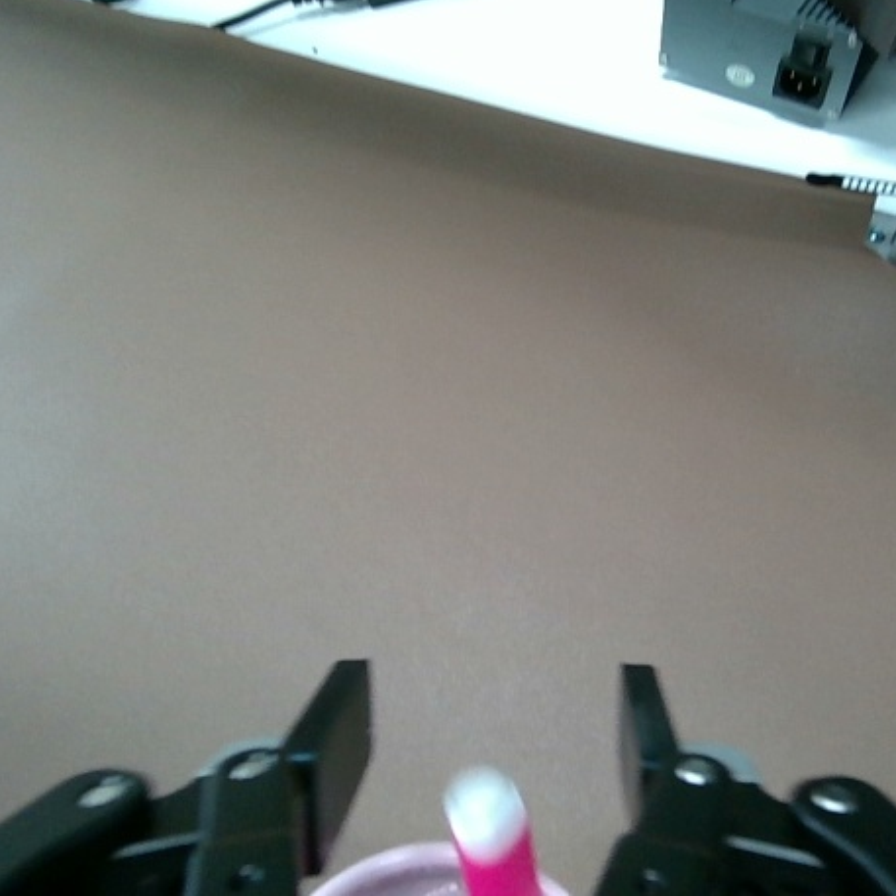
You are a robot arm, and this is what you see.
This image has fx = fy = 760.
Point to the magenta pen, then give the depth in inches. If something is missing from the image, reply missing.

column 489, row 836, 6.9 inches

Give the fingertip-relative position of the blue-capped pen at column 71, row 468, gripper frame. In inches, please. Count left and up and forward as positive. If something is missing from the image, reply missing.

missing

